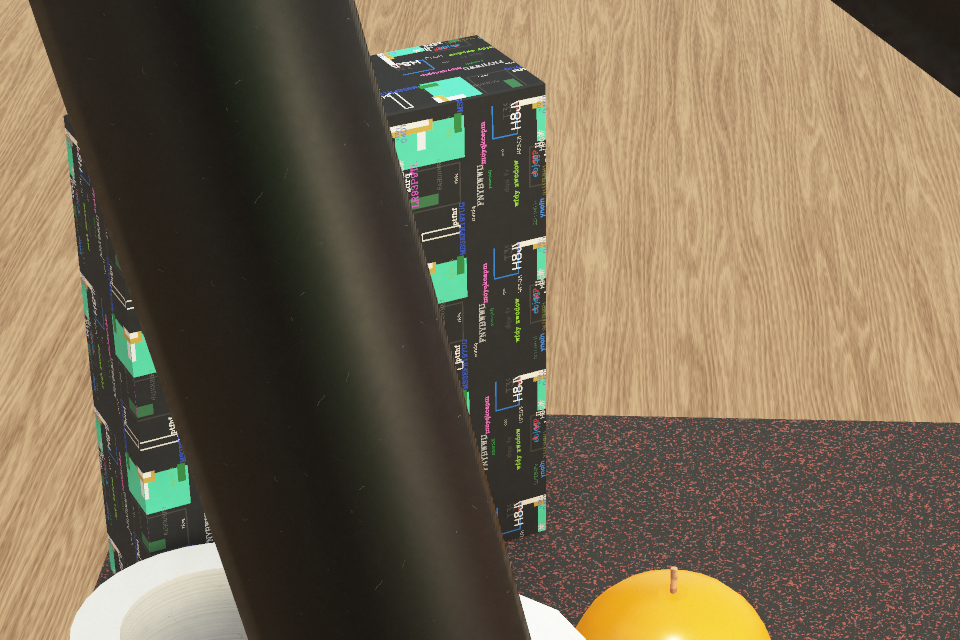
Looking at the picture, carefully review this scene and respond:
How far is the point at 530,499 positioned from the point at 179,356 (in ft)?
1.473

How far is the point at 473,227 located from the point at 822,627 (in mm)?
214

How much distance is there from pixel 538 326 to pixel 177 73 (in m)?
0.453

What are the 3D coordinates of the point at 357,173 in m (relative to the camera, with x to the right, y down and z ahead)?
(-0.029, -0.034, 0.547)

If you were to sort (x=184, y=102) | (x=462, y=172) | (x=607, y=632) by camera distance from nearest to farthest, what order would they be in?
(x=184, y=102) < (x=607, y=632) < (x=462, y=172)

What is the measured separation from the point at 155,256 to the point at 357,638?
113 millimetres

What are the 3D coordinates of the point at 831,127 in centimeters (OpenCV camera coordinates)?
(44.1, -24.2, 294.0)

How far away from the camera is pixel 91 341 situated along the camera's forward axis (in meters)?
0.929

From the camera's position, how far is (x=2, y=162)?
9.447 feet

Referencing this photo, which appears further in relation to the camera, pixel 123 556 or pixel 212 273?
pixel 123 556

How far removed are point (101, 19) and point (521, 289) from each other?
44.6 cm

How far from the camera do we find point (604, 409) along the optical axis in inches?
91.49

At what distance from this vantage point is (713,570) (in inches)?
38.61

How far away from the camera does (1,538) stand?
6.995ft

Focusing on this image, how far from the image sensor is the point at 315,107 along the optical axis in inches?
21.07

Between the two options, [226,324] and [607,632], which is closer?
[226,324]

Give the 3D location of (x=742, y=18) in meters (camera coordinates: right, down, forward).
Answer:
(0.368, -0.423, 3.285)

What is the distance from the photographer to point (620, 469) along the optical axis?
3.455 ft

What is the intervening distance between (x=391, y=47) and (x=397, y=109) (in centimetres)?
233.6

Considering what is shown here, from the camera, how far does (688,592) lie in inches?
33.19

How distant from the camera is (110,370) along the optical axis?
91.2 cm

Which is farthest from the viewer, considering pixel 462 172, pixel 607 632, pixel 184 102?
pixel 462 172

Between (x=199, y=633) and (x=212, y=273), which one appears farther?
(x=199, y=633)
